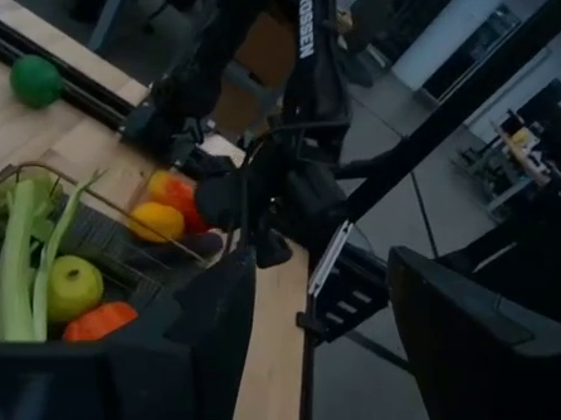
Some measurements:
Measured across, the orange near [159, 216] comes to 5.2 centimeters.
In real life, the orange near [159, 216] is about 7.6 centimeters long.
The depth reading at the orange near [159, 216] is 57.3 centimeters.
